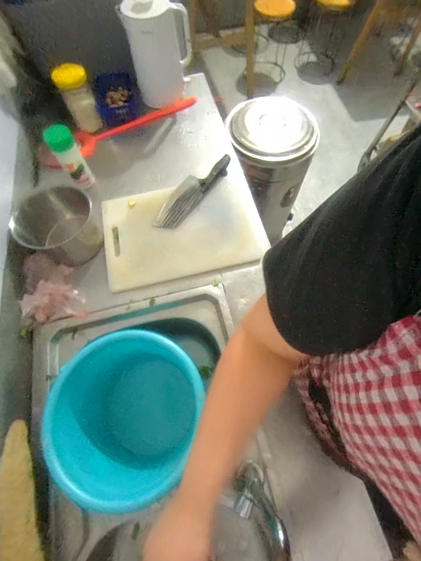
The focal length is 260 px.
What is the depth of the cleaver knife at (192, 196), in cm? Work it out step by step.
Edge pixels: (225, 154), (160, 228)
Physical size across the line of sight ≈ 27.6 cm
Size in the image = √((225 − 160)² + (228 − 154)²) = 98 px
Depth = focal length × physical size ÷ size in the image = 260 × 27.6 ÷ 98 = 73.2 cm
